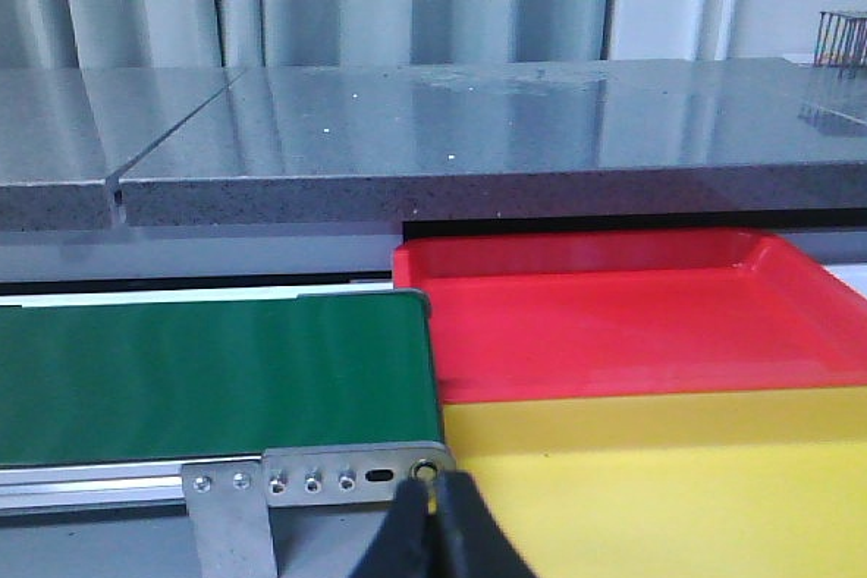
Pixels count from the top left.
end effector to the yellow tray at column 718, row 531 axial ... 19.8 cm
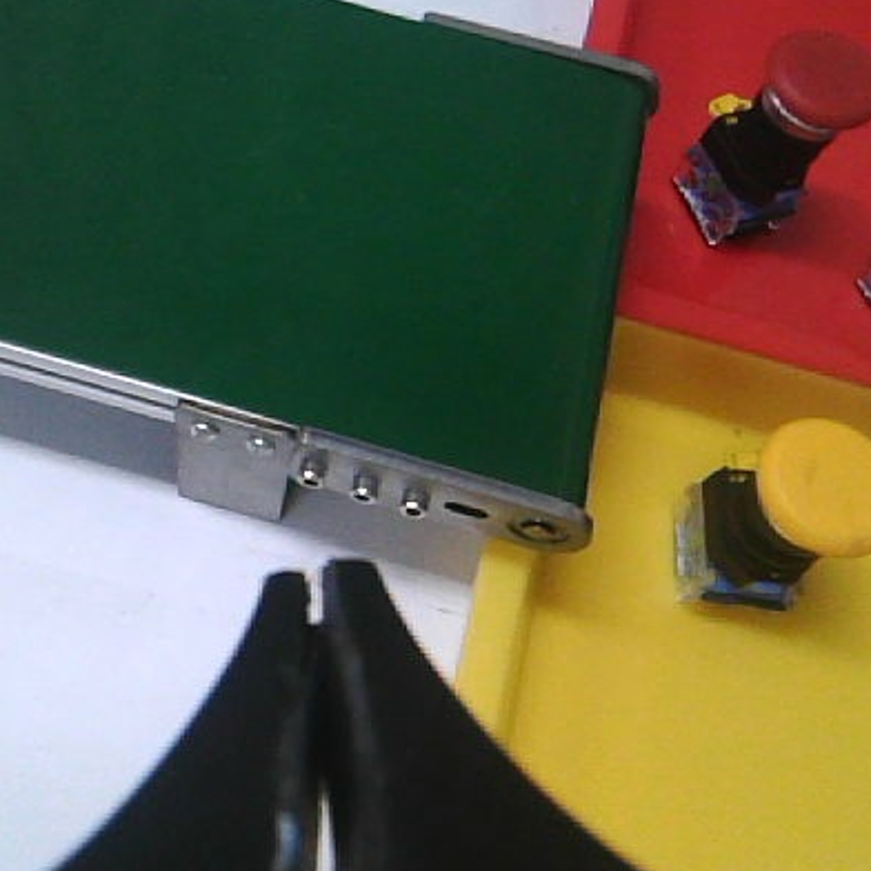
end effector to the red button at column 829, row 81 axial ... 25.5 cm
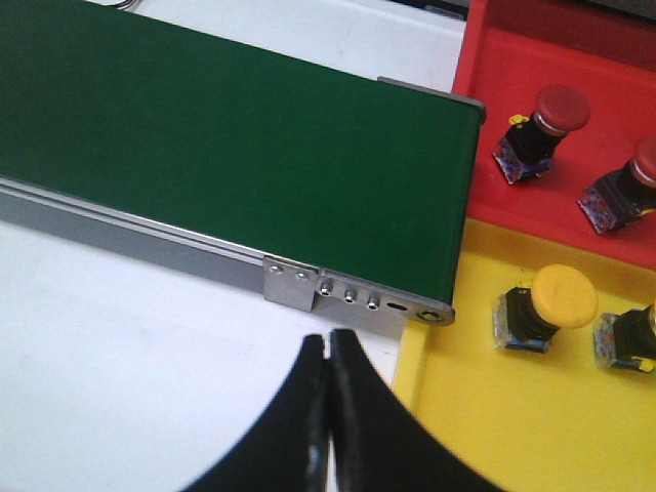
end effector to the yellow button at column 564, row 294 axial ... 15.8 cm
